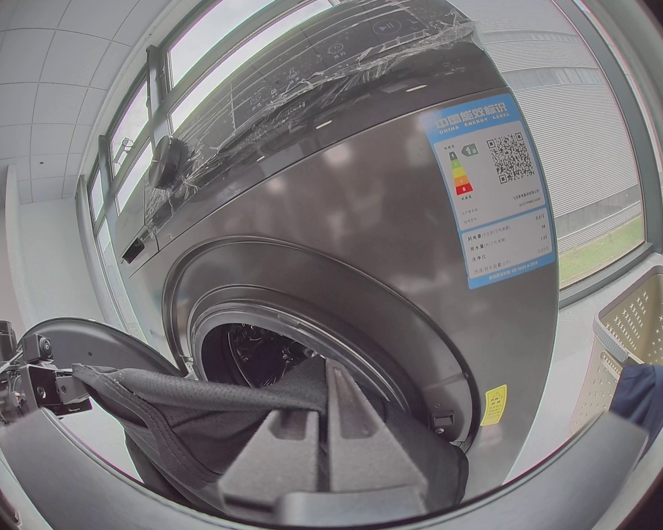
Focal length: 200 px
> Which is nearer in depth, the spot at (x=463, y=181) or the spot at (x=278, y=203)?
The spot at (x=463, y=181).
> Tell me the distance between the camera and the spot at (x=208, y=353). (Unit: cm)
Approximately 27.2 centimeters.
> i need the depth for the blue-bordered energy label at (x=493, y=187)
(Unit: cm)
Approximately 9.4 centimeters.
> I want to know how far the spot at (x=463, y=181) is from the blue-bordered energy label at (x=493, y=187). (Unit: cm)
Approximately 1.9 centimeters.
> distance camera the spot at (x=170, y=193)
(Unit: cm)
Approximately 16.7 centimeters.
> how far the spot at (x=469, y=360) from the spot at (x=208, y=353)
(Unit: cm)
Approximately 33.5 centimeters.
